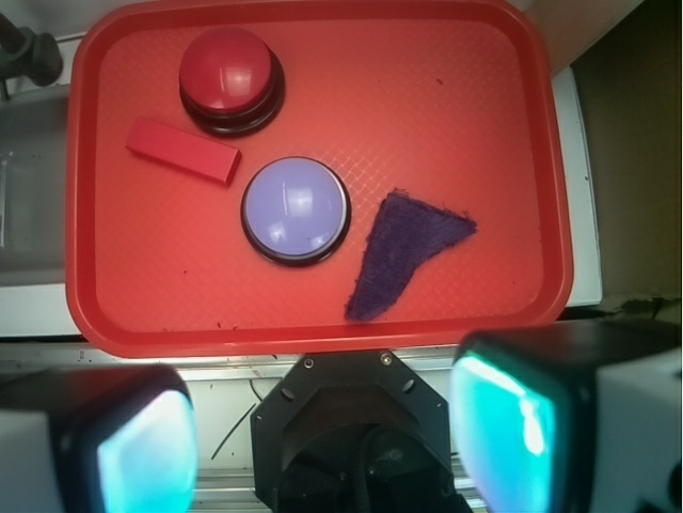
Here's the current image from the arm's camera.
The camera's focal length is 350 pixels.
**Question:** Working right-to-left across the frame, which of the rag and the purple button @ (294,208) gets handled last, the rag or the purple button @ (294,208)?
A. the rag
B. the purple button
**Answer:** B. the purple button

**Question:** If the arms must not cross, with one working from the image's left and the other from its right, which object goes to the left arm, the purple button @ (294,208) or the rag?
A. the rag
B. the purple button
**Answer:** B. the purple button

